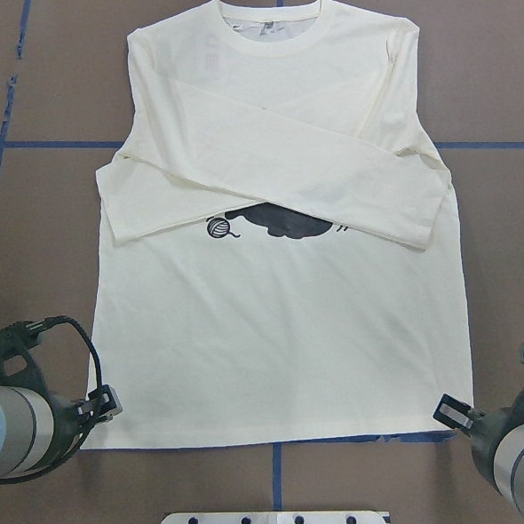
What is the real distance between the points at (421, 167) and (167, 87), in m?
0.393
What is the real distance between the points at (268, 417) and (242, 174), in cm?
33.0
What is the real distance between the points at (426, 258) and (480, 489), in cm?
28.8
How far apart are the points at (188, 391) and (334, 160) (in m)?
0.369
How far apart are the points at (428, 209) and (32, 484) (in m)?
0.607
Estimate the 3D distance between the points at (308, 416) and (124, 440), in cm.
22.5
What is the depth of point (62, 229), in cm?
85.3
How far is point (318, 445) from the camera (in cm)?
75.8
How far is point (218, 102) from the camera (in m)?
0.920
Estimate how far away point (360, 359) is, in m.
0.792
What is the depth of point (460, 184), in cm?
88.0
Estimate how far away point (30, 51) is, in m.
0.948
